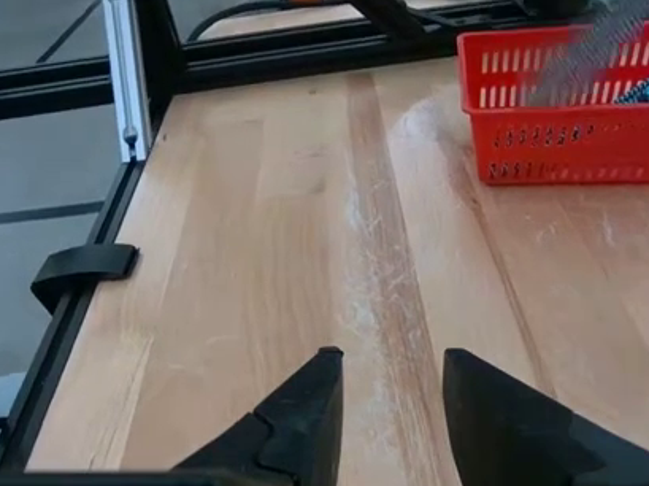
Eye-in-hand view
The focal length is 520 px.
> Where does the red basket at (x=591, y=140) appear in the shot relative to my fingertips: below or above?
Above
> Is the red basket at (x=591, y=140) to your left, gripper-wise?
No
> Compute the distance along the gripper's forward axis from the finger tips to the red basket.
Approximately 20.2 cm
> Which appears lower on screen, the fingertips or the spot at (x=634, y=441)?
The spot at (x=634, y=441)
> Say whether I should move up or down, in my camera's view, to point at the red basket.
Up
